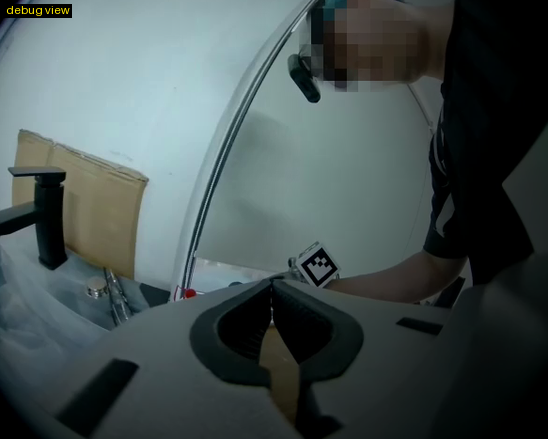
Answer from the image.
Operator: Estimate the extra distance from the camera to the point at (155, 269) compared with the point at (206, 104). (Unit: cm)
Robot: 3.9 cm
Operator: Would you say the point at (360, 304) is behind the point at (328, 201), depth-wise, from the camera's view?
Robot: No
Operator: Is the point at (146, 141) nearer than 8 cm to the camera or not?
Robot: No
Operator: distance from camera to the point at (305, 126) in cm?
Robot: 49.8 cm
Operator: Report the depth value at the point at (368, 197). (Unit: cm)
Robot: 71.8 cm
